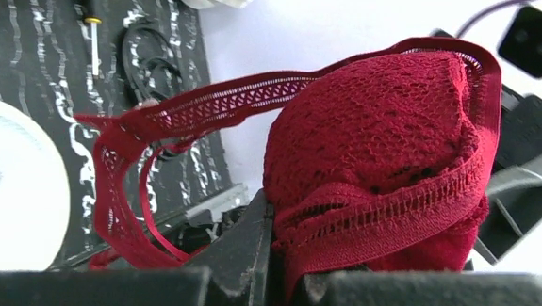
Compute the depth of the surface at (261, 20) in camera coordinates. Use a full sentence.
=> In this image, the depth of the surface at (261, 20) is roughly 32.0 in.
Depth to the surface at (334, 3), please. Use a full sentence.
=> From the lens, the surface at (334, 3) is about 30.5 in away.
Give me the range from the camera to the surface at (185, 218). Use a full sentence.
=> The surface at (185, 218) lies at roughly 24.3 in from the camera.
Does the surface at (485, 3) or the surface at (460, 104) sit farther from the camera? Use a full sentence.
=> When the surface at (485, 3) and the surface at (460, 104) are compared by camera distance, the farther is the surface at (485, 3).
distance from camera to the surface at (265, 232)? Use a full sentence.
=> From the lens, the surface at (265, 232) is about 4.0 in away.
